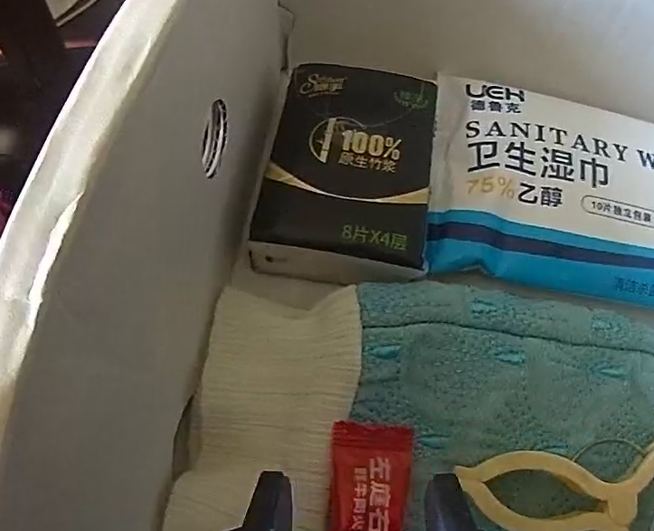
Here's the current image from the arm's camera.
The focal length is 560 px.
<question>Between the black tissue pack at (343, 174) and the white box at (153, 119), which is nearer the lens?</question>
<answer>The white box, I think.</answer>
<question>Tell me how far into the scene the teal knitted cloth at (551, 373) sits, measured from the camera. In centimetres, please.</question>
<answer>It's about 15.8 cm away.</answer>
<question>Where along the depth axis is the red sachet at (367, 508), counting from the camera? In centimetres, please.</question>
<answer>About 14.0 cm.</answer>
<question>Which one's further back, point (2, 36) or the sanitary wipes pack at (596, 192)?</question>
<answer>The farther one is point (2, 36).</answer>
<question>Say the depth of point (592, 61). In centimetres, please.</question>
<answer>That's 17.6 cm.</answer>
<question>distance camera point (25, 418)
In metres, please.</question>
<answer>It's 0.073 m away.</answer>
